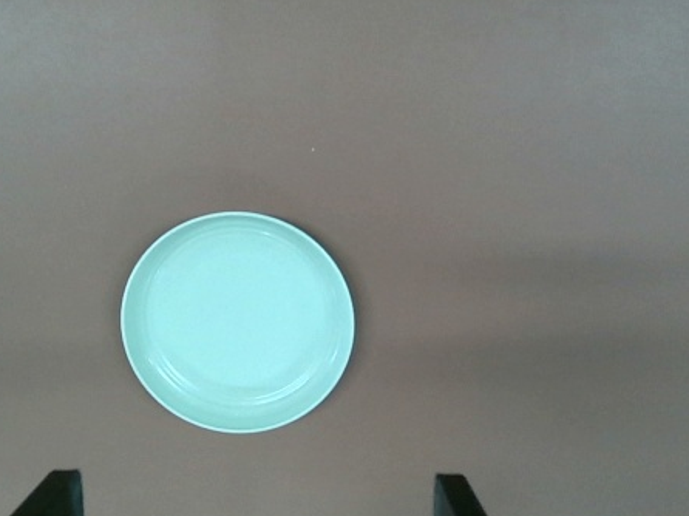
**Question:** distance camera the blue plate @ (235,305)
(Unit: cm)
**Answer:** 52.7

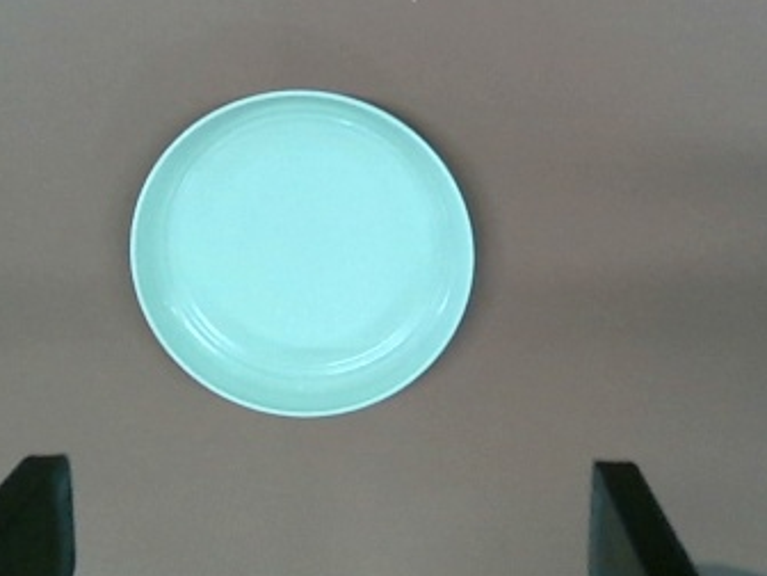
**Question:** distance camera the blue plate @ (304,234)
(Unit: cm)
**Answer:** 53.0

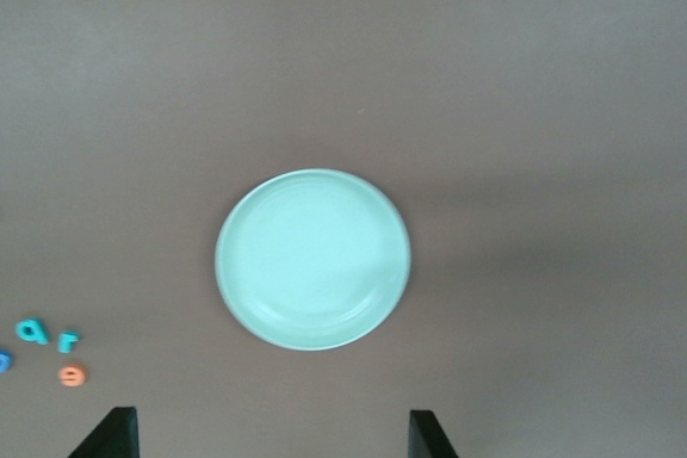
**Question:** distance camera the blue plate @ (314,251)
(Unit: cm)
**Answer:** 49.5

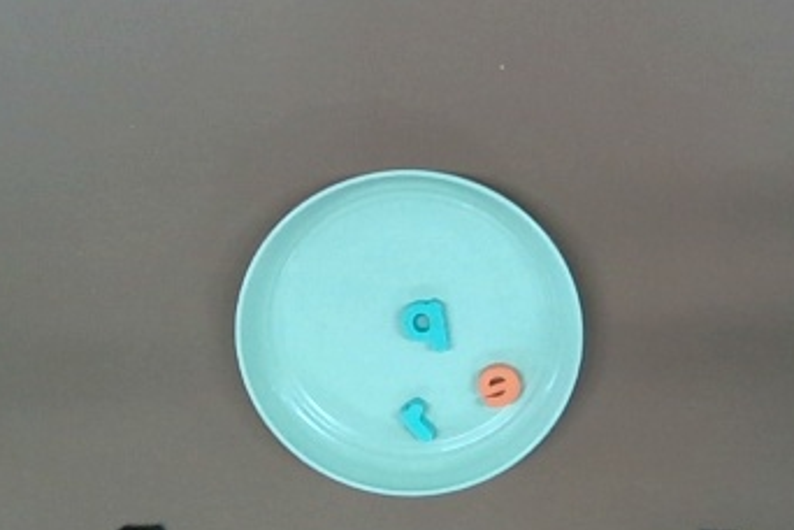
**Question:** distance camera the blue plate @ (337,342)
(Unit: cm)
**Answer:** 53.3

